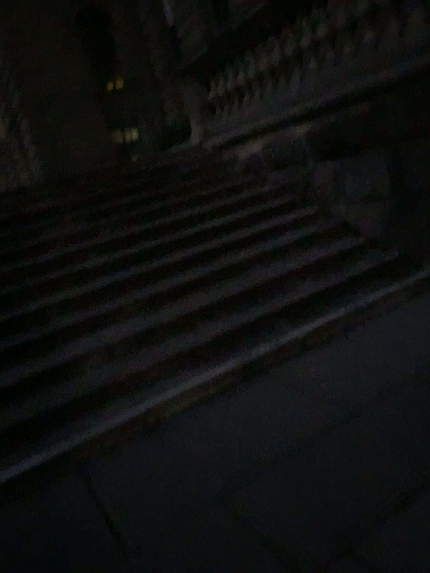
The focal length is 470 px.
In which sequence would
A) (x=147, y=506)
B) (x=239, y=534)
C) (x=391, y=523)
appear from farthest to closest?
(x=147, y=506) > (x=239, y=534) > (x=391, y=523)

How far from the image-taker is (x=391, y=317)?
352 cm

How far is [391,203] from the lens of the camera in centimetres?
428

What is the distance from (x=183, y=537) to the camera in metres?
1.90

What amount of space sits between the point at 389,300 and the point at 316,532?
2336mm

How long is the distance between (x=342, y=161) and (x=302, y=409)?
9.57 feet

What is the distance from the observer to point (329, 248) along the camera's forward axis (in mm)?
4371

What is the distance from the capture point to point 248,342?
3494 millimetres

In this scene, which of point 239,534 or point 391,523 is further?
point 239,534

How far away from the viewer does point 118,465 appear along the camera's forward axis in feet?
8.25

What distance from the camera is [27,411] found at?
2.91 meters

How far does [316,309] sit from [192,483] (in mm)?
1965

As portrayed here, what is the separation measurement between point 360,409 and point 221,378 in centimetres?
99

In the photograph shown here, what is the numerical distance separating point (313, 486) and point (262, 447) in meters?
0.40

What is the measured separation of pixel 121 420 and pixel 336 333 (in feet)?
5.43

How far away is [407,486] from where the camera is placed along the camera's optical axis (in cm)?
186

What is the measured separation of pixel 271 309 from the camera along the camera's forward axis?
368 centimetres

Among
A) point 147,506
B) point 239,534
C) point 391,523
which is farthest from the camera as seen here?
point 147,506

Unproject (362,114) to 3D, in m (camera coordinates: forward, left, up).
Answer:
(4.19, -1.32, 1.47)

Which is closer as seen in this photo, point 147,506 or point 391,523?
point 391,523

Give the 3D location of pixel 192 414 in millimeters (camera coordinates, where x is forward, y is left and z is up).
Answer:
(2836, 127, -801)

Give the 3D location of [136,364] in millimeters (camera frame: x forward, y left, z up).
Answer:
(3232, 527, -577)
